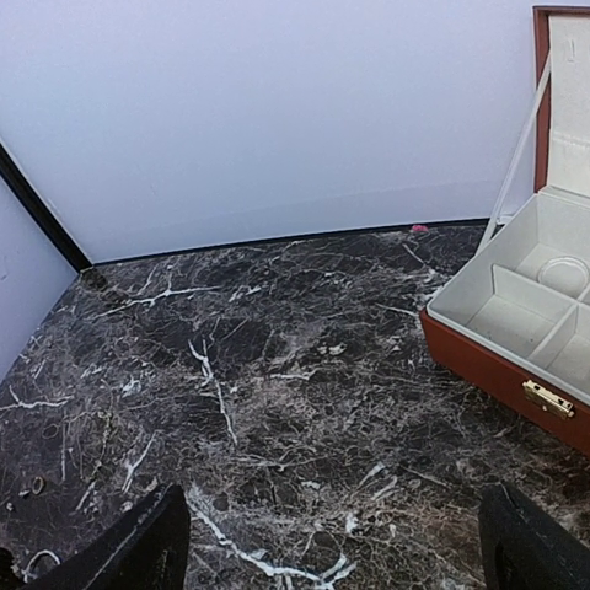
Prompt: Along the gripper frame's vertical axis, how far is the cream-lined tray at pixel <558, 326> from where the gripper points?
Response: 51 millimeters down

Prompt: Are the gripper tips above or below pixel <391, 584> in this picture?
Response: above

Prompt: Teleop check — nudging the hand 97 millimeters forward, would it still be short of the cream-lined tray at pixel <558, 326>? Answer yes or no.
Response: yes

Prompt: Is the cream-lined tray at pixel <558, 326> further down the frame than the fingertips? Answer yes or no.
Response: no

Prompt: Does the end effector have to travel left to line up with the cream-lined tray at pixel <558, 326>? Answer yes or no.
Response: no

